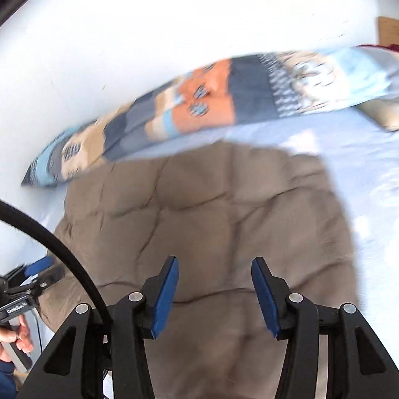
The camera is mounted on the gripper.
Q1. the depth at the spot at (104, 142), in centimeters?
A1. About 60.6 centimetres.

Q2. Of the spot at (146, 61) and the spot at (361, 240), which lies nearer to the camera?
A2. The spot at (361, 240).

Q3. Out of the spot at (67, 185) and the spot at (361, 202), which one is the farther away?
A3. The spot at (67, 185).

